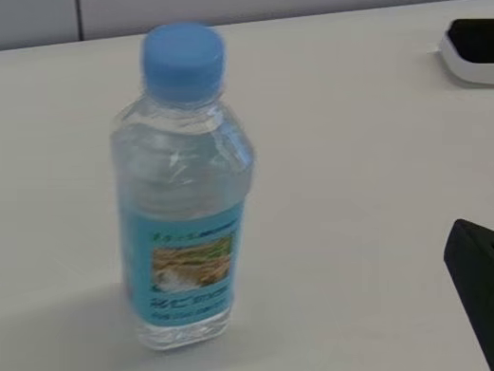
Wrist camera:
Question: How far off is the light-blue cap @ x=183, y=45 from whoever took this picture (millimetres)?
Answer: 232 mm.

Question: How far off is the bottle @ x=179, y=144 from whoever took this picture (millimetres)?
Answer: 247 mm.

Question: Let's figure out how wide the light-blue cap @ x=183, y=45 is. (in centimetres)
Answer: 3.1 cm.

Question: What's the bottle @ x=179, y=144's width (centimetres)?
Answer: 5.8 cm.

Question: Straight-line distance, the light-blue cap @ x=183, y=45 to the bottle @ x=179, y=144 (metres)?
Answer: 0.038 m.

